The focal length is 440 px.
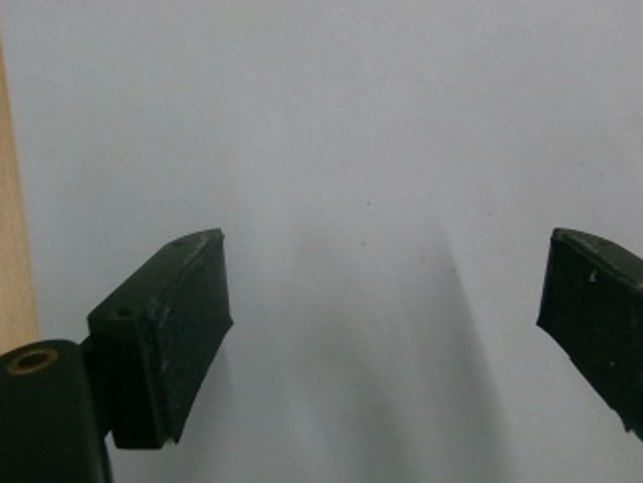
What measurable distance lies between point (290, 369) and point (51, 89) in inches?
4.71

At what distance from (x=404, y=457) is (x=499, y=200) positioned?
0.276 ft

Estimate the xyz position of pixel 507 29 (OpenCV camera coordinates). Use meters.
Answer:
(0.070, -0.080, 0.158)

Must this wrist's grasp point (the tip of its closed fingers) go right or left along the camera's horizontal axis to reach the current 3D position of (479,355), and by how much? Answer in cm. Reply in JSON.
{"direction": "right", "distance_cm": 2.8}

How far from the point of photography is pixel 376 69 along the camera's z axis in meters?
0.15

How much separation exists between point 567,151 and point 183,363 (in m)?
0.14

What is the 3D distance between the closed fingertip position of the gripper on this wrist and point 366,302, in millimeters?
23

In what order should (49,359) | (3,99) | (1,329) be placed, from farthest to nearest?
(3,99) > (1,329) > (49,359)

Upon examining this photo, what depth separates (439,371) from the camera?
4.92 inches

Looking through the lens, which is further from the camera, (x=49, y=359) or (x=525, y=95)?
(x=525, y=95)

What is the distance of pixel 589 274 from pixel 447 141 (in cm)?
7.9

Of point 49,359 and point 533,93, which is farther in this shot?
point 533,93

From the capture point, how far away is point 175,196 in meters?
0.14

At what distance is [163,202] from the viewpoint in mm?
139

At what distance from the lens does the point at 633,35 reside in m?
0.16

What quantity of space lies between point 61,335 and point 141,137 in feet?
0.21

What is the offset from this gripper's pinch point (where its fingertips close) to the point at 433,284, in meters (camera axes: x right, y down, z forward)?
(0.015, 0.007, 0.021)

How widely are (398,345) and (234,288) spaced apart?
51 millimetres

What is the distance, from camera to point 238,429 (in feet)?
0.40

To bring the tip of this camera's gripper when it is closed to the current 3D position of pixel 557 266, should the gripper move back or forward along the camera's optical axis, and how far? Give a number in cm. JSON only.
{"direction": "back", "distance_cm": 2.3}

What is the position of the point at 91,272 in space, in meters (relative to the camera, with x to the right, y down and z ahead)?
(-0.067, 0.009, 0.133)

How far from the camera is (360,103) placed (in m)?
0.15

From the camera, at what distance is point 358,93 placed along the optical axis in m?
0.15

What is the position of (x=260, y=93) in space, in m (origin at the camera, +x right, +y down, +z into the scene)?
(-0.020, -0.050, 0.150)

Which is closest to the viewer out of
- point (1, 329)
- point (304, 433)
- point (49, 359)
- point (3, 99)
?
point (49, 359)

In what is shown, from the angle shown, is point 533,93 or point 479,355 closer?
point 479,355

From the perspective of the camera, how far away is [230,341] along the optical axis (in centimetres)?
12.8
